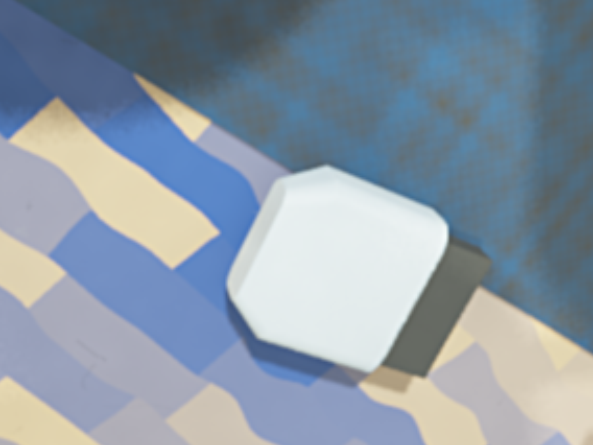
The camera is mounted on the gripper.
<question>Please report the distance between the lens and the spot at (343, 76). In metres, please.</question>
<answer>Approximately 0.119 m.</answer>
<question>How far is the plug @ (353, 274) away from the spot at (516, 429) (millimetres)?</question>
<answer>Approximately 57 mm.</answer>
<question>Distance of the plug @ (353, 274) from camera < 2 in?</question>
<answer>No.</answer>
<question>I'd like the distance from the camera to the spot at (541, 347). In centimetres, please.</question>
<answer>Approximately 14.7 cm.</answer>
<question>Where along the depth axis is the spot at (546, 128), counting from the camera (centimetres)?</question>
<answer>Approximately 12.9 cm.</answer>
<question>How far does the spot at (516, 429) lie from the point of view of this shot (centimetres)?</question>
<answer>Approximately 15.4 cm.</answer>
